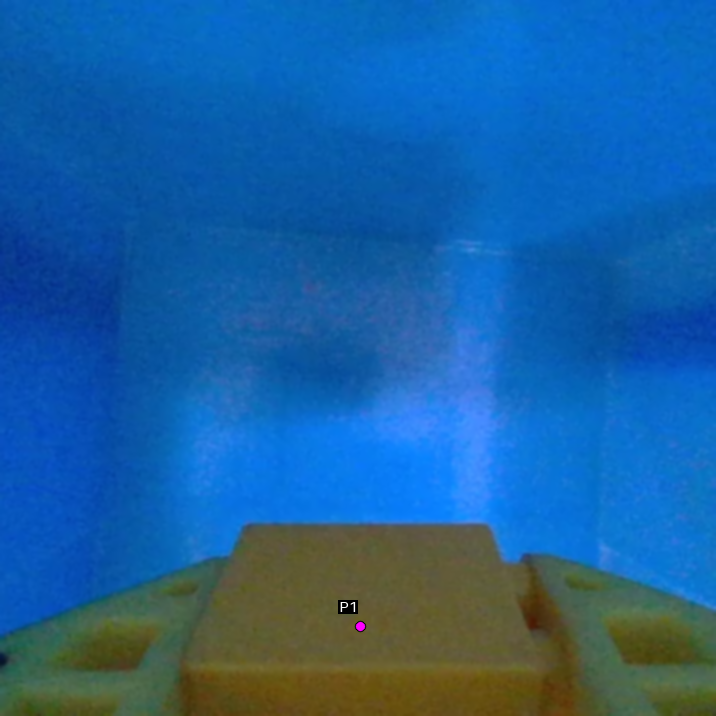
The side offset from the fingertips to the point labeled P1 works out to 0.2 cm left.
